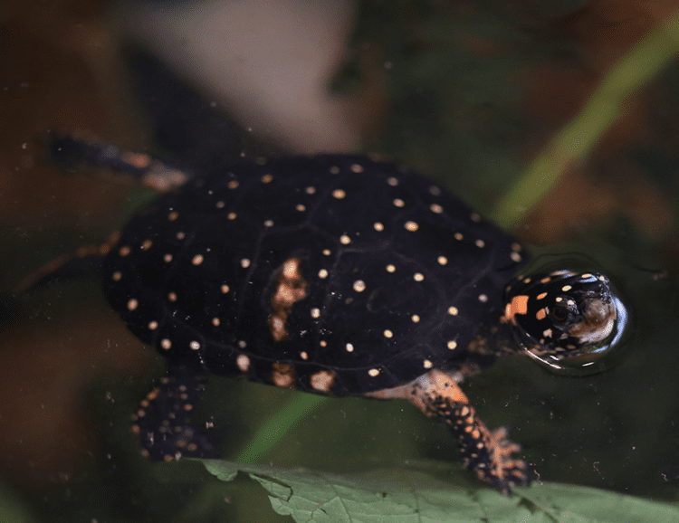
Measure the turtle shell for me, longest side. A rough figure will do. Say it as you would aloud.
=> ten centimetres
